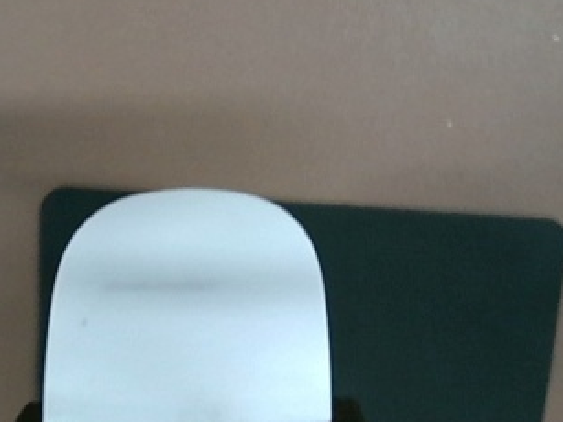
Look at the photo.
Of the point at x=329, y=118 and the white mouse at x=186, y=340, which one is farther from the camera? Answer: The point at x=329, y=118, by depth.
How much distance separates the camera from the point at x=378, y=142? Answer: It's about 267 millimetres away.
How much distance separates the camera from the point at x=164, y=342? Answer: 145 millimetres, roughly.
Could you estimate how far the point at x=365, y=197 is from the camera? Answer: The depth is 272 millimetres.
What's the range from the camera to the point at x=184, y=59? Answer: Around 255 millimetres.
what is distance of the point at x=101, y=33 to the camera Answer: It's 251 millimetres away.
